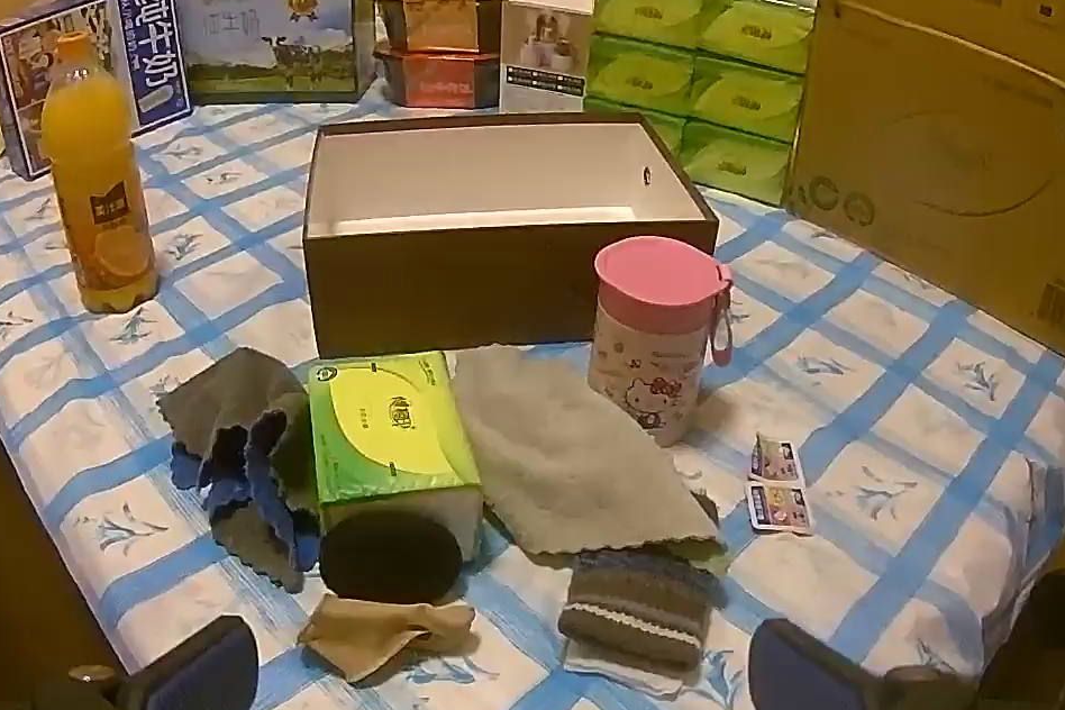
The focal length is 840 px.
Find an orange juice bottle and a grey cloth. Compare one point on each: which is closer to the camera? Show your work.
Orange juice bottle: at (87, 115), depth ≈ 65.0 cm
Grey cloth: at (573, 475), depth ≈ 55.9 cm
Compare the depths: 55.9 < 65.0
Answer: grey cloth
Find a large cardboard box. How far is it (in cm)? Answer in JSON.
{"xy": [998, 80], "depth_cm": 65.4}
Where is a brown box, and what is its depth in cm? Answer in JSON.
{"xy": [443, 231], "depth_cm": 64.4}
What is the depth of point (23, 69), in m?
0.913
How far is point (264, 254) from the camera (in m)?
0.839
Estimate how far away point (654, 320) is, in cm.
56.5
